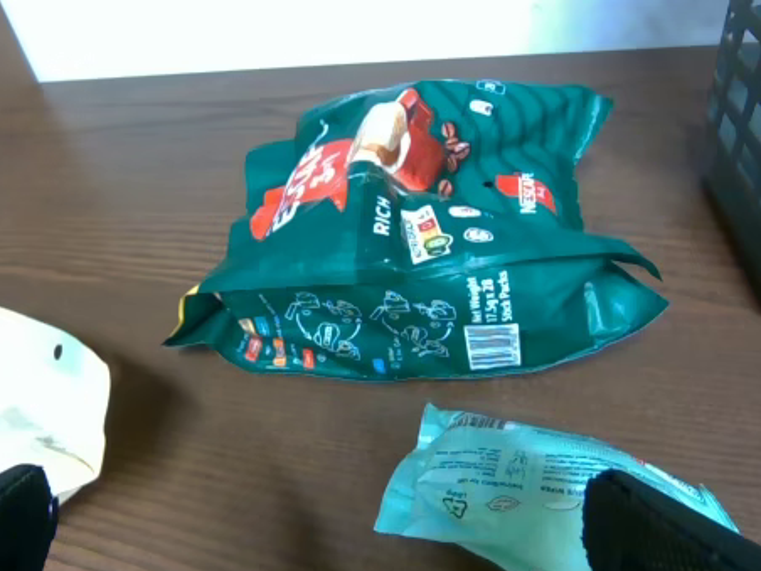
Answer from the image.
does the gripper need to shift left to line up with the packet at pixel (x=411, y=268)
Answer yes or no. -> no
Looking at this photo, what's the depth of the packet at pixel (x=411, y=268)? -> 23.2 cm
